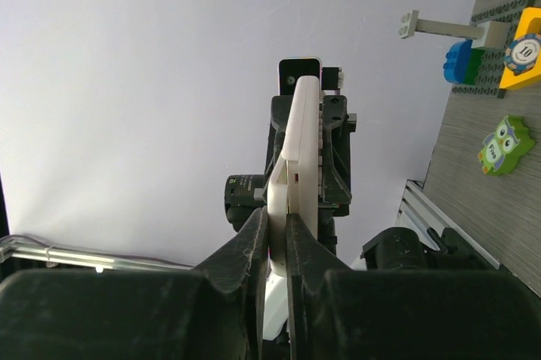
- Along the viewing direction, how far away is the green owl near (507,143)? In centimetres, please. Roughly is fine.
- 39 cm
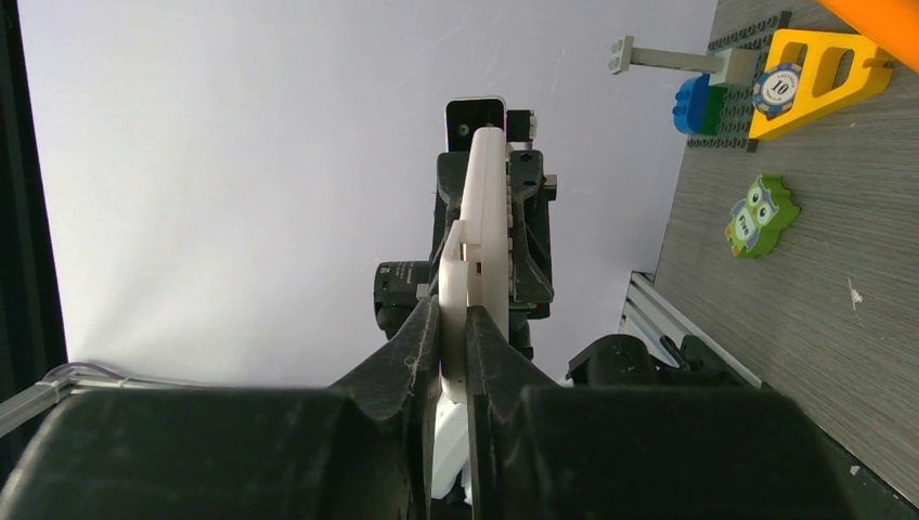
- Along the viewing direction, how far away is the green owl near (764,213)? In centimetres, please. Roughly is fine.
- 40 cm
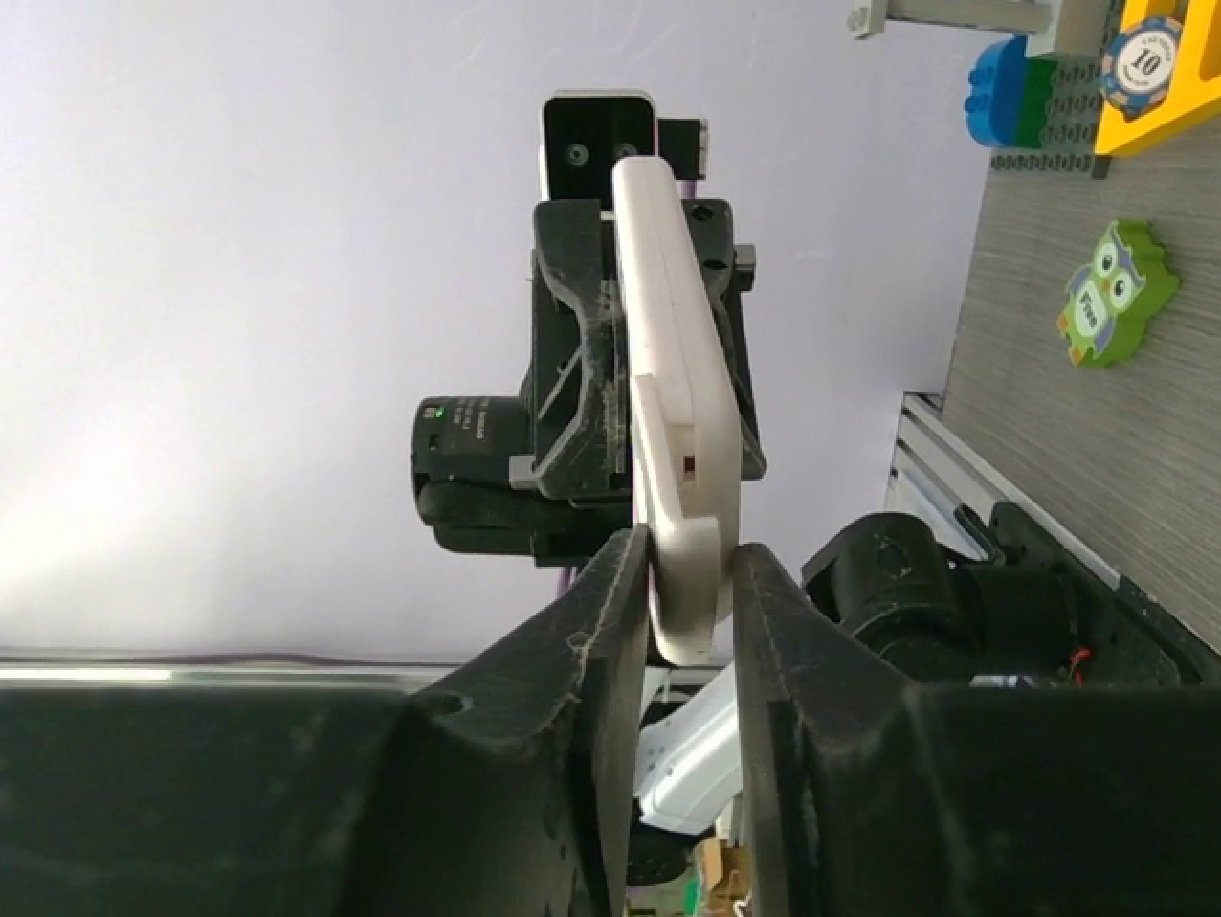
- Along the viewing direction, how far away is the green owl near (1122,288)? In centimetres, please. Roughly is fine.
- 41 cm
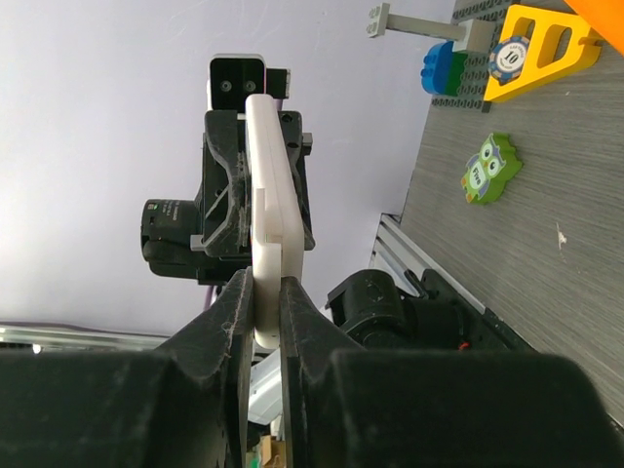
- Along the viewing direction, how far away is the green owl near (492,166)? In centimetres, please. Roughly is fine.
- 43 cm
